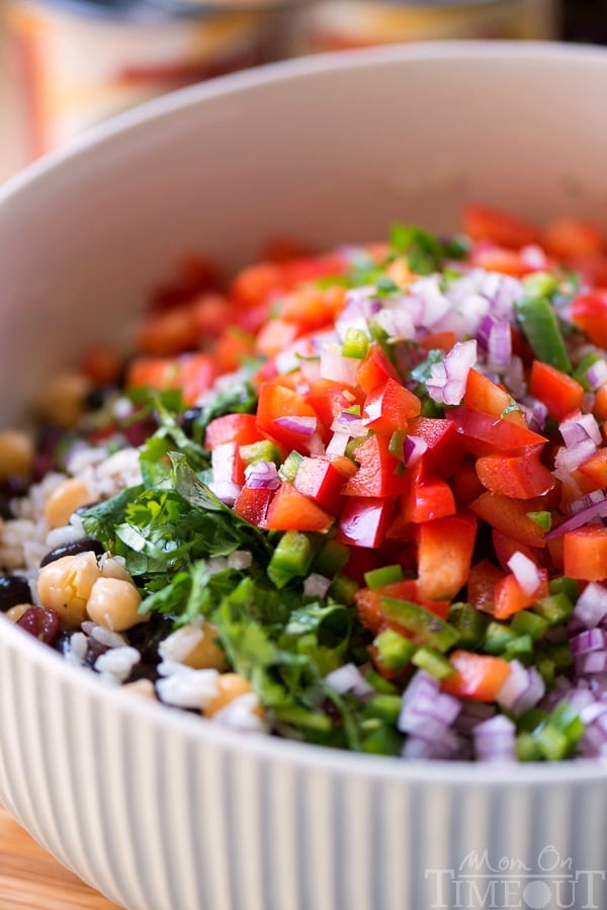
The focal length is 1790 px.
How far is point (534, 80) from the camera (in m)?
0.379
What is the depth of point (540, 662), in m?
0.272
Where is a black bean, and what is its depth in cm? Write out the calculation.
Position in the image: (73, 550)
Endpoints: (40, 561), (102, 544)
Apparent size = sqrt((102 - 40)^2 + (561 - 544)^2) = 64 px
True size ≈ 1.1 cm
Depth = focal length * true size / apparent size = 1790 * 1.1 / 64 = 30.8 cm
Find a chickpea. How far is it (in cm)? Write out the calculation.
Position in the image: (69, 586)
Endpoints: (60, 618), (80, 553)
Apparent size = sqrt((80 - 60)^2 + (618 - 553)^2) = 68 px
True size ≈ 1.1 cm
Depth = focal length * true size / apparent size = 1790 * 1.1 / 68 = 29.0 cm
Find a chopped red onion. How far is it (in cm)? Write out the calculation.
Position in the image: (452, 374)
Endpoints: (437, 402), (472, 339)
Apparent size = sqrt((472 - 437)^2 + (402 - 339)^2) = 72 px
True size ≈ 1.2 cm
Depth = focal length * true size / apparent size = 1790 * 1.2 / 72 = 29.8 cm
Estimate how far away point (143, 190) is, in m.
0.378
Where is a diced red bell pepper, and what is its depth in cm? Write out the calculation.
Position in the image: (492, 433)
Endpoints: (448, 418), (542, 444)
Apparent size = sqrt((542 - 448)^2 + (444 - 418)^2) = 98 px
True size ≈ 1.6 cm
Depth = focal length * true size / apparent size = 1790 * 1.6 / 98 = 29.2 cm
